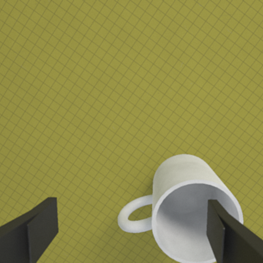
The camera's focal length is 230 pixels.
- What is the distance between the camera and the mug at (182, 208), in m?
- It's 0.277 meters away.
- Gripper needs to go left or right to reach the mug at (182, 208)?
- Easy: right.
